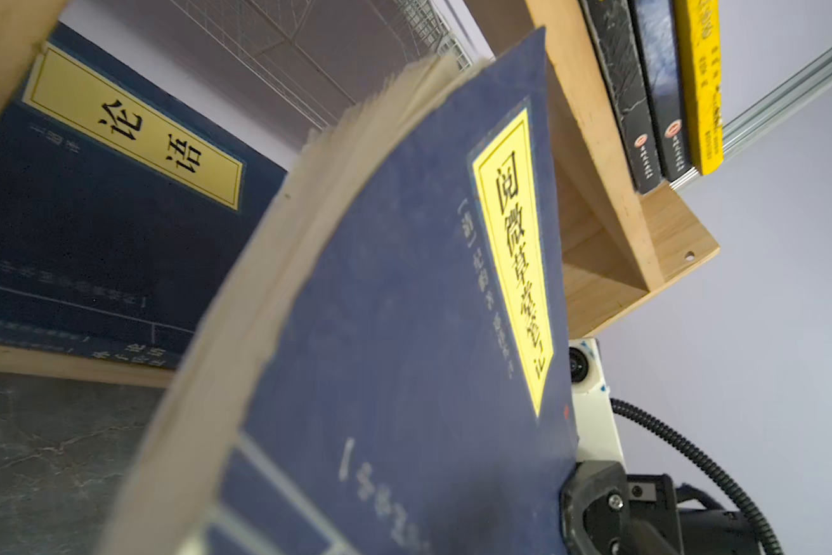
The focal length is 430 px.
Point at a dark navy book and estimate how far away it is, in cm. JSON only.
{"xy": [88, 233], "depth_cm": 17.4}
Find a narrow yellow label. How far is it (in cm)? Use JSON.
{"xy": [67, 91], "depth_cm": 18.5}
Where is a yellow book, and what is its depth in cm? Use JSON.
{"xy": [697, 54], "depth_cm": 15.9}
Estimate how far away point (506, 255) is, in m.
0.106
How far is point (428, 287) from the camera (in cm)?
7.3
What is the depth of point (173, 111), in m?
0.223
